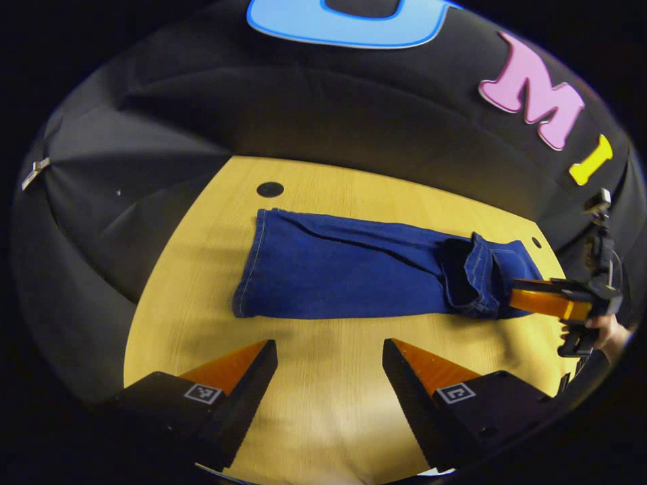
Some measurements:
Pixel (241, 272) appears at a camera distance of 27.8 centimeters.
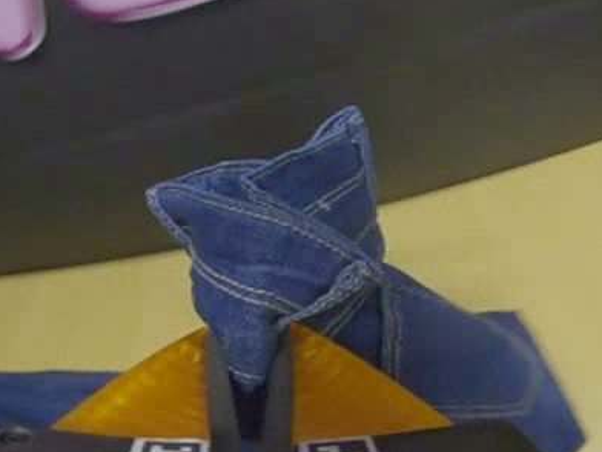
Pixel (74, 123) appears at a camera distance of 32.1 centimeters.
